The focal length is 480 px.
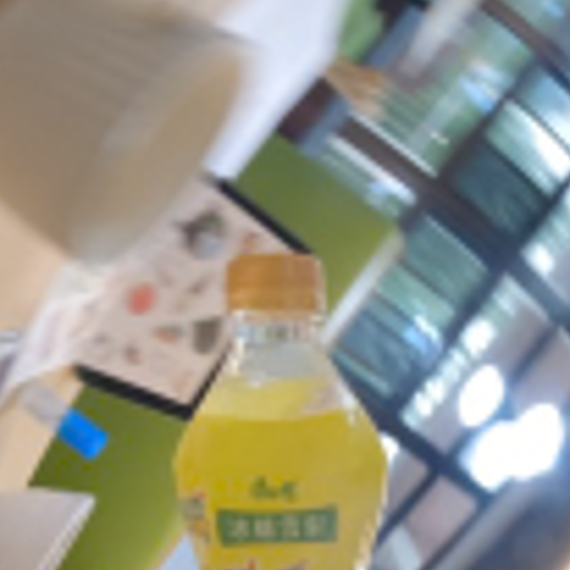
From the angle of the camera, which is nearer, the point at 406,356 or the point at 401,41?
the point at 401,41

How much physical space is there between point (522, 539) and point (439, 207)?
7.494ft

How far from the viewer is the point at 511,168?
2812 millimetres

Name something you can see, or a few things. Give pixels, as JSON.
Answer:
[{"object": "yellow drink bottle", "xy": [279, 517]}]

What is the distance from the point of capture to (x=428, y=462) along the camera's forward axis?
2.985 metres

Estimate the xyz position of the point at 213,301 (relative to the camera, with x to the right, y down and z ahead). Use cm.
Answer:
(-7.5, 1.6, 50.0)

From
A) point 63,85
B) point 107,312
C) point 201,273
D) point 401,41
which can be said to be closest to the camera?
point 63,85

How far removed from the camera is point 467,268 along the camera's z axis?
9.510 feet

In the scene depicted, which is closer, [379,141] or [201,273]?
[201,273]

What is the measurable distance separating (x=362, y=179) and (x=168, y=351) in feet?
8.450

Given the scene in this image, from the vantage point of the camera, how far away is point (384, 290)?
9.614 ft

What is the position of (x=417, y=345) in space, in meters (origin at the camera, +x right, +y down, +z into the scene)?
(0.833, 0.362, 2.945)

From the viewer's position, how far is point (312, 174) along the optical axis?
111.4 cm

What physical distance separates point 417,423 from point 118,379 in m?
2.822

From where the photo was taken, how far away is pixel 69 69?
0.101 meters

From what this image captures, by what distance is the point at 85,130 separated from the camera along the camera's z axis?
0.335 feet

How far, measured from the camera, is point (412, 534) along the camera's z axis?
3090 mm

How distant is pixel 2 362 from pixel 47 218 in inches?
7.85
